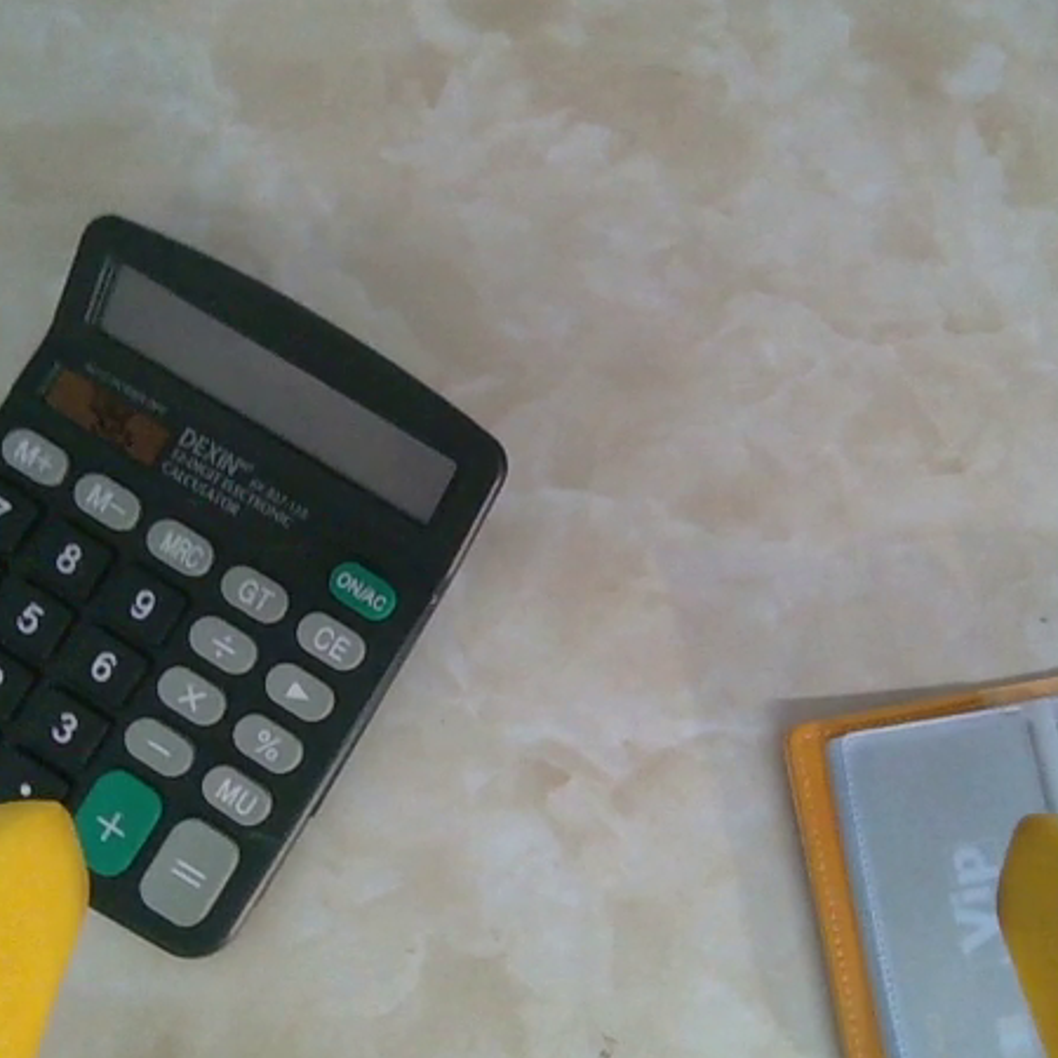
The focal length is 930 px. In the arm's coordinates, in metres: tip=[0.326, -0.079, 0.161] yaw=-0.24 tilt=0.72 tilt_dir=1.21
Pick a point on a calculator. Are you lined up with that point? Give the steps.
Calculator: at (149, 584)
Where the gripper would land if lowered straight down: (477, 802)
Error right in the image ≈ -0.079 m
Error up in the image ≈ 0.051 m
Image right, in the arm's axes = (cos(yaw), sin(yaw)) = (cos(-0.24), sin(-0.24)) = (0.971, -0.238)
Image up, in the arm's axes = (-sin(yaw), cos(yaw)) = (0.238, 0.971)
Move = error right × image right + error up × image up = -0.079 × (0.971, -0.238) + 0.051 × (0.238, 0.971) = (-0.065, 0.068) m
New position = tip + move = (0.326, -0.079) + (-0.065, 0.068) = (0.261, -0.011) m
Length of the move = √((-0.065)² + 0.068²) = 0.094 m
Lined up (within 0.02 m)? 0.094 ≥ 0.02, so no
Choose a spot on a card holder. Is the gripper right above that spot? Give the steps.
Card holder: at (1054, 772)
Where the gripper would land if lowered straight down: (477, 802)
Error right in the image ≈ 0.151 m
Error up in the image ≈ 0.008 m
Image right, in the arm's axes = (cos(yaw), sin(yaw)) = (cos(-0.24), sin(-0.24)) = (0.971, -0.238)
Image up, in the arm's axes = (-sin(yaw), cos(yaw)) = (0.238, 0.971)
Move = error right × image right + error up × image up = 0.151 × (0.971, -0.238) + 0.008 × (0.238, 0.971) = (0.149, -0.028) m
New position = tip + move = (0.326, -0.079) + (0.149, -0.028) = (0.475, -0.107) m
Length of the move = √(0.149² + (-0.028)²) = 0.152 m
Lined up (within 0.02 m)? 0.152 ≥ 0.02, so no
